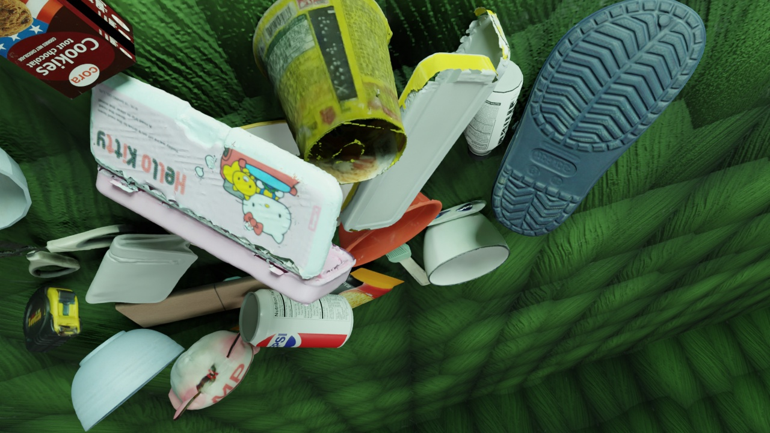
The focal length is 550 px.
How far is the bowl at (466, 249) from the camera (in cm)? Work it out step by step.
Opposite edges: (423, 264), (505, 241)
True size ≈ 11.4 cm
Size in the image = sqrt((505 - 423)^2 + (264 - 241)^2) = 85 px
Depth = focal length * true size / size in the image = 550 * 11.4 / 85 = 73.8 cm
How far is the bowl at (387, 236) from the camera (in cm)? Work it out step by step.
Opposite edges: (339, 245), (442, 206)
True size ≈ 12.1 cm
Size in the image = sqrt((442 - 339)^2 + (245 - 206)^2) = 110 px
Depth = focal length * true size / size in the image = 550 * 12.1 / 110 = 60.5 cm
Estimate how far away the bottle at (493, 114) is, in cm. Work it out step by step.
Opposite edges: (522, 73), (471, 152)
True size ≈ 8.7 cm
Size in the image = sqrt((522 - 471)^2 + (152 - 73)^2) = 94 px
Depth = focal length * true size / size in the image = 550 * 8.7 / 94 = 50.9 cm
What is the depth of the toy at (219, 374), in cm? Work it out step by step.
Opposite edges: (173, 417), (259, 348)
True size ≈ 15.6 cm
Size in the image = sqrt((259 - 173)^2 + (417 - 348)^2) = 110 px
Depth = focal length * true size / size in the image = 550 * 15.6 / 110 = 78.0 cm
